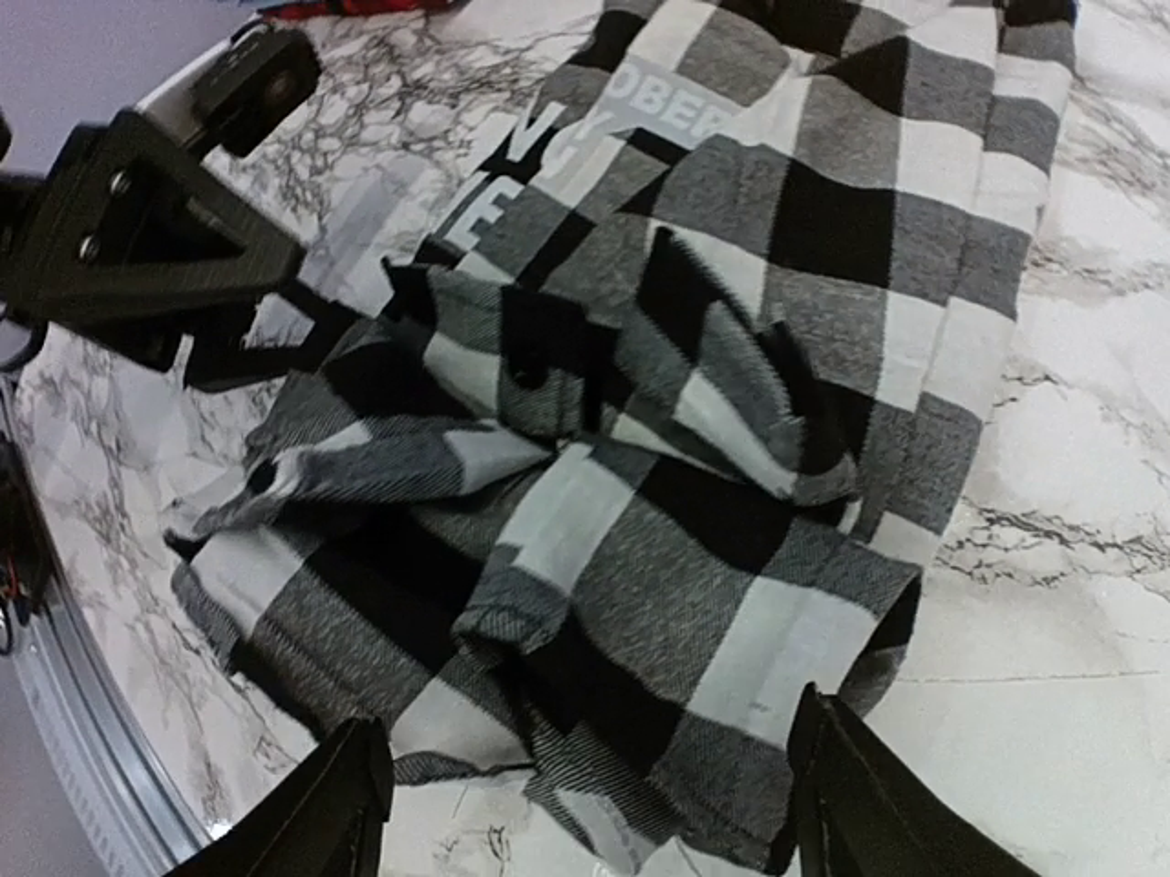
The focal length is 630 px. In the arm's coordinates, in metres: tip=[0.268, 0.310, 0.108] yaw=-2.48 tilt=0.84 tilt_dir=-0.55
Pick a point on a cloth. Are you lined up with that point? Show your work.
Cloth: pixel (624, 485)
Spot straight below the gripper: (642, 720)
Error right in the image ~ -0.006 m
Error up in the image ~ 0.056 m
Image right, in the arm's axes = (cos(yaw), sin(yaw)) = (cos(-2.48), sin(-2.48)) = (-0.789, -0.614)
Image up, in the arm's axes = (-sin(yaw), cos(yaw)) = (0.614, -0.789)
Move = error right * image right + error up * image up = -0.006 * (-0.789, -0.614) + 0.056 * (0.614, -0.789) = (0.039, -0.041) m
New position = tip + move = (0.268, 0.310) + (0.039, -0.041) = (0.307, 0.269) m
Length of the move = sqrt(0.039**2 + (-0.041)**2) = 0.057 m
Lined up (within 0.02 m)? 0.057 >= 0.02, so no
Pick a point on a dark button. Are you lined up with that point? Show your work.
Dark button: pixel (525, 364)
Spot straight below the gripper: (642, 720)
Error right in the image ~ -0.032 m
Error up in the image ~ 0.094 m
Image right, in the arm's axes = (cos(yaw), sin(yaw)) = (cos(-2.48), sin(-2.48)) = (-0.789, -0.614)
Image up, in the arm's axes = (-sin(yaw), cos(yaw)) = (0.614, -0.789)
Move = error right * image right + error up * image up = -0.032 * (-0.789, -0.614) + 0.094 * (0.614, -0.789) = (0.083, -0.055) m
New position = tip + move = (0.268, 0.310) + (0.083, -0.055) = (0.351, 0.255) m
Length of the move = sqrt(0.083**2 + (-0.055)**2) = 0.100 m
Lined up (within 0.02 m)? 0.100 >= 0.02, so no
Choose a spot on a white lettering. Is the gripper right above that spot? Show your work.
White lettering: pixel (481, 211)
Spot straight below the gripper: (642, 720)
Error right in the image ~ -0.068 m
Error up in the image ~ 0.182 m
Image right, in the arm's axes = (cos(yaw), sin(yaw)) = (cos(-2.48), sin(-2.48)) = (-0.789, -0.614)
Image up, in the arm's axes = (-sin(yaw), cos(yaw)) = (0.614, -0.789)
Move = error right * image right + error up * image up = -0.068 * (-0.789, -0.614) + 0.182 * (0.614, -0.789) = (0.165, -0.102) m
New position = tip + move = (0.268, 0.310) + (0.165, -0.102) = (0.433, 0.208) m
Length of the move = sqrt(0.165**2 + (-0.102)**2) = 0.194 m
Lined up (within 0.02 m)? 0.194 >= 0.02, so no
